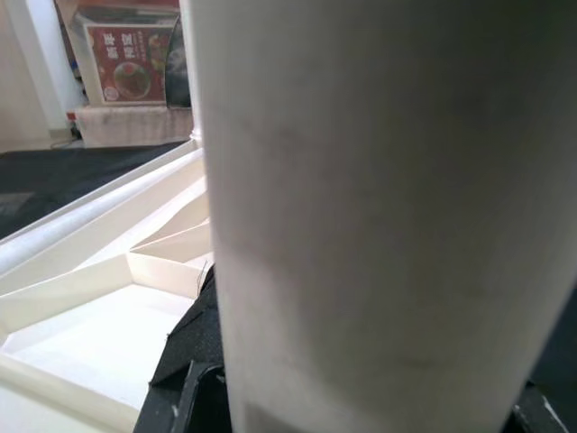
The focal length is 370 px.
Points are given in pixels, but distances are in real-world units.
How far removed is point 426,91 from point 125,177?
472 mm

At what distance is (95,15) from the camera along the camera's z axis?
86.4 cm

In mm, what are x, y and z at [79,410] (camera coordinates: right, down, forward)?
(-130, 123, 222)

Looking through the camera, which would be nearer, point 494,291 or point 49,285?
point 494,291

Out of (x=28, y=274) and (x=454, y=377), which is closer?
(x=454, y=377)

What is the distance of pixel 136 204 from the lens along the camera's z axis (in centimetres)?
41.8

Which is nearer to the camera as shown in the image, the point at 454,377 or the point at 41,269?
the point at 454,377

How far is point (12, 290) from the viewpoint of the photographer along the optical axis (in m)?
0.29

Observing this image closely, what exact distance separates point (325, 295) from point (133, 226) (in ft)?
1.30

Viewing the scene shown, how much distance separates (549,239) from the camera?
0.05 m

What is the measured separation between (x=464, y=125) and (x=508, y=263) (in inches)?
0.83

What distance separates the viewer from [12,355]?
24.6cm

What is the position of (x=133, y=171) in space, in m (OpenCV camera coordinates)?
(-0.203, -0.050, 0.468)

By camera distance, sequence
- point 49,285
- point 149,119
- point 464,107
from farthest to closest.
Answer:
point 149,119 > point 49,285 > point 464,107

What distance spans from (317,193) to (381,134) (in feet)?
0.03

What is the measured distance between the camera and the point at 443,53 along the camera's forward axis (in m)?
0.04

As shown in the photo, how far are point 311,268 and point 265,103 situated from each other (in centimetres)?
2.3

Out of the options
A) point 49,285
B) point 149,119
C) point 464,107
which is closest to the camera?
point 464,107

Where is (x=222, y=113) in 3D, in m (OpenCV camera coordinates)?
(-0.009, -0.013, 0.048)

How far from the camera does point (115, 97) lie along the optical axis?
37.18 inches

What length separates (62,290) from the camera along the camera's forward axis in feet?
0.96

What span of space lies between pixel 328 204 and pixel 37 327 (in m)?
0.32

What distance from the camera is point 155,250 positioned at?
332 millimetres
